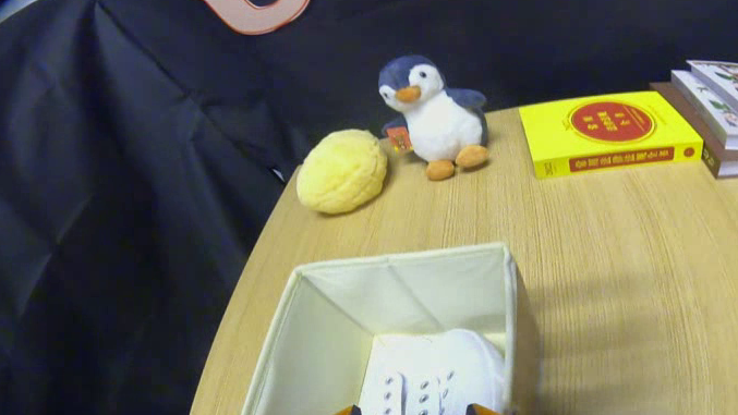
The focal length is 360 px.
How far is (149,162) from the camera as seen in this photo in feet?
2.996

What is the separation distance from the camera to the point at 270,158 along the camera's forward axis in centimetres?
111.5

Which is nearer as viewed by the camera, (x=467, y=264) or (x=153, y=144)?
(x=467, y=264)

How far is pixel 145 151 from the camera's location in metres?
0.902

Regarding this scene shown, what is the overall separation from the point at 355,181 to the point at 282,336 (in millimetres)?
356

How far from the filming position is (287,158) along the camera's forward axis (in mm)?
1145

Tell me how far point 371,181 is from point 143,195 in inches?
28.42

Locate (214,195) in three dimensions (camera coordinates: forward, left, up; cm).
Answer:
(98.8, 45.4, 5.6)

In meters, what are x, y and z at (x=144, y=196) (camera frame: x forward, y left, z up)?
(0.897, 0.651, 0.067)

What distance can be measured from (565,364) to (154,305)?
38.82 inches

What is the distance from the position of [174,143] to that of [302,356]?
92.7cm

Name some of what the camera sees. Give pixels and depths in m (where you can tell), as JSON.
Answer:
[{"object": "open cream fabric storage box", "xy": [352, 297], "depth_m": 0.319}, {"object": "yellow round plush bun", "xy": [341, 172], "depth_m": 0.578}, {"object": "white canvas shoe", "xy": [423, 406]}, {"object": "yellow book", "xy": [609, 134], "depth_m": 0.428}, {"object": "penguin plush", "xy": [434, 118], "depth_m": 0.542}]

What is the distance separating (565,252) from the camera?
1.202 feet

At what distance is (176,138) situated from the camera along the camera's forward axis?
950 mm

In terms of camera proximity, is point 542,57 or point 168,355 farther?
point 168,355

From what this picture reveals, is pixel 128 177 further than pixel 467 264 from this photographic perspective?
Yes

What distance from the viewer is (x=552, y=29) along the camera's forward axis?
570 mm

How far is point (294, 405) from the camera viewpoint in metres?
0.258
